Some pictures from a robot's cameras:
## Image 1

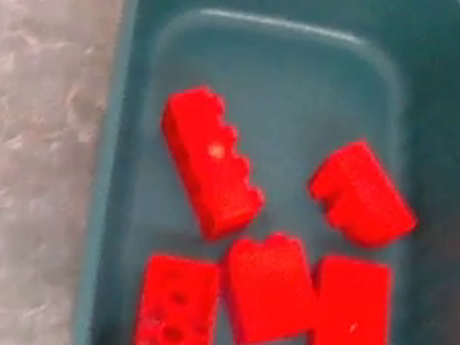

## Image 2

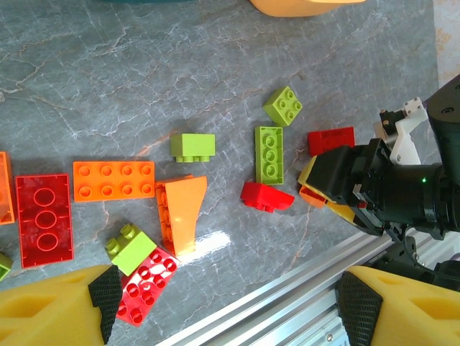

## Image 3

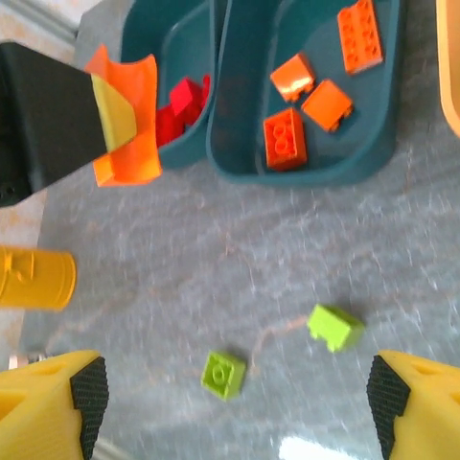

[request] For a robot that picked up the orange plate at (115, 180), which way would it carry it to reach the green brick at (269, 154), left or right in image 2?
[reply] right
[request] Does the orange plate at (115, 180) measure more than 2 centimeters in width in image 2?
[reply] yes
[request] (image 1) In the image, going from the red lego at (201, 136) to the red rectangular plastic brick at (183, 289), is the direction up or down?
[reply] down
